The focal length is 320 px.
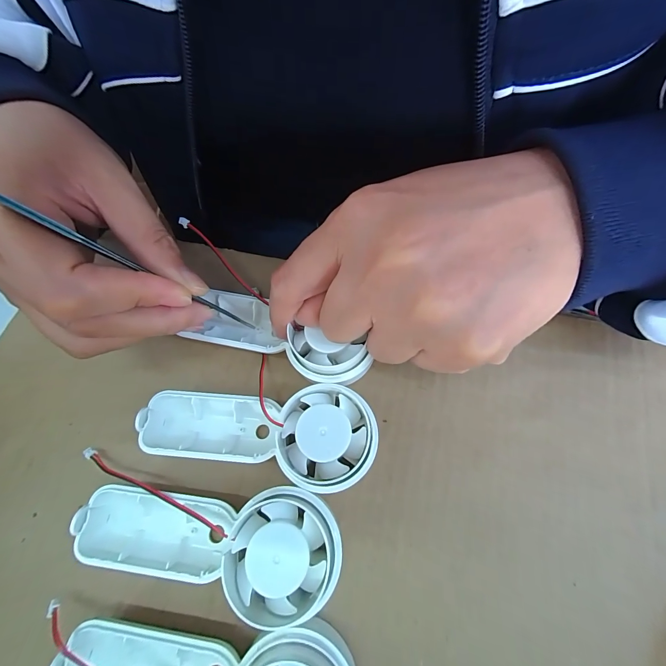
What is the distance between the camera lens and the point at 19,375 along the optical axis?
7.03 inches

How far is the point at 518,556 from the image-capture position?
0.14 m

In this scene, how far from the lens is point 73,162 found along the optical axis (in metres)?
0.13

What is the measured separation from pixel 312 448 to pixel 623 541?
0.14 m

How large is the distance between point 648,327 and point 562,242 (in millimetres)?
65

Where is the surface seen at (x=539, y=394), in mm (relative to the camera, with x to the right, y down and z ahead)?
(105, 31, 164)

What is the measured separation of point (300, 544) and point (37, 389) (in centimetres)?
16.6

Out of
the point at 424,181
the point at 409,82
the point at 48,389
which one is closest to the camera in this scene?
the point at 424,181

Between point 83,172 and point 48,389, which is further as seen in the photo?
point 48,389

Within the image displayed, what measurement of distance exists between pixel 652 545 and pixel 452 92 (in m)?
0.21

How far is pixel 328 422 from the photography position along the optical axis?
0.14m

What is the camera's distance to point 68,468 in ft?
0.54

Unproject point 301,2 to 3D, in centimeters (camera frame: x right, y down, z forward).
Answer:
(-1.3, -13.3, 13.0)

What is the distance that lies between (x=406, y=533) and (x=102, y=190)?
199 millimetres

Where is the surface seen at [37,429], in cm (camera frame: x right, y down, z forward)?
(-15.5, 5.1, 17.0)

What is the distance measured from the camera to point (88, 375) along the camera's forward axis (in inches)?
7.05

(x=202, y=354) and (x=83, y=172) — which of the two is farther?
(x=202, y=354)

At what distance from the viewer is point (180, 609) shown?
0.14 m

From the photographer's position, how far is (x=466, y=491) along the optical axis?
150 millimetres

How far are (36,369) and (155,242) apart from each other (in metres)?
0.11

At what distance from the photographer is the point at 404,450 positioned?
159 millimetres

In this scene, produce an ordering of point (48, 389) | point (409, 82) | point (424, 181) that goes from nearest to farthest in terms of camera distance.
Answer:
point (424, 181) → point (409, 82) → point (48, 389)

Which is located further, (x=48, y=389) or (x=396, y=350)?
(x=48, y=389)
